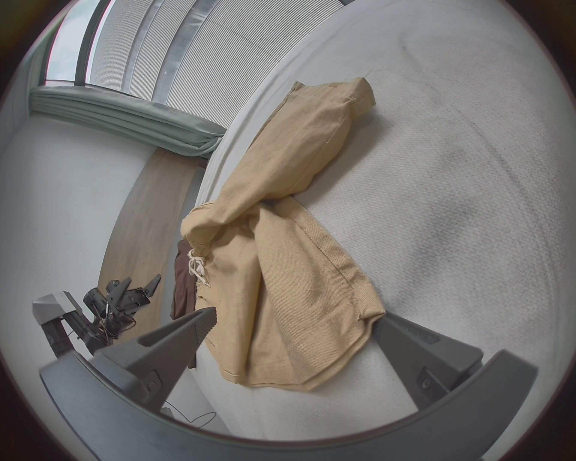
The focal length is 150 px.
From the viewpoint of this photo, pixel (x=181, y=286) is 42 cm away.
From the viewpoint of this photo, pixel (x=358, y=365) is 7 cm away.
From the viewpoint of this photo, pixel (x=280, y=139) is 17 cm away.
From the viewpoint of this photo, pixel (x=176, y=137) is 91 cm away.
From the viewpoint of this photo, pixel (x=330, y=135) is 10 cm away.
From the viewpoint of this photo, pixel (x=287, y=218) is 15 cm away.
